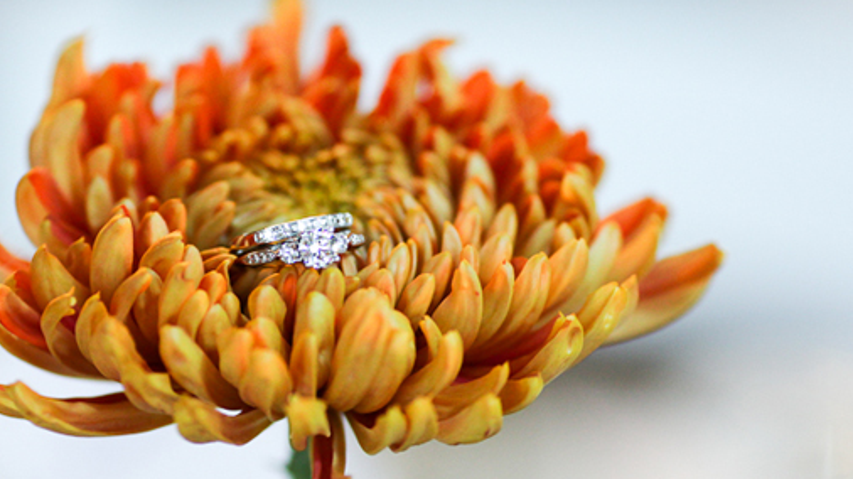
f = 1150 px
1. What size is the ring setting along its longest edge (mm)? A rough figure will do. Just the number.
18
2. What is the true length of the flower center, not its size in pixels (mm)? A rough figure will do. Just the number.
32
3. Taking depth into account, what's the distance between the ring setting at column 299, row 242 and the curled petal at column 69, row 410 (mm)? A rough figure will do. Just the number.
36
